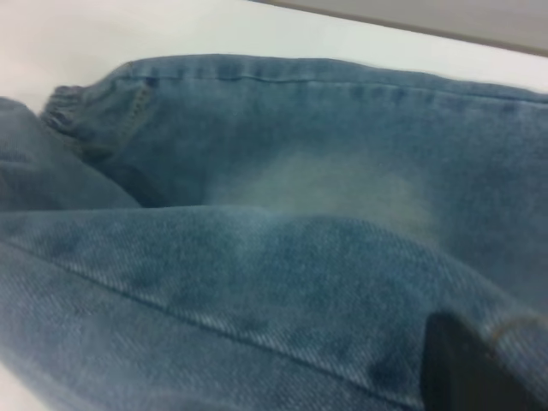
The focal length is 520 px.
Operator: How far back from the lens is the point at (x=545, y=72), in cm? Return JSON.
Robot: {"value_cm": 34.5}
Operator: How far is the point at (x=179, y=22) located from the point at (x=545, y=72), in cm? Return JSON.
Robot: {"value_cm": 34.9}
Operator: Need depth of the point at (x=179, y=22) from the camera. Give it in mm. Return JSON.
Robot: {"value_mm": 537}
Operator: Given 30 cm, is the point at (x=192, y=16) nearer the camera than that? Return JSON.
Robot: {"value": false}
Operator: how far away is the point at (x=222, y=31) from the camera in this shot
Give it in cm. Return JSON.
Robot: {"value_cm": 50.2}
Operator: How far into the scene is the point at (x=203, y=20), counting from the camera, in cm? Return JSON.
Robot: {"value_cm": 52.2}
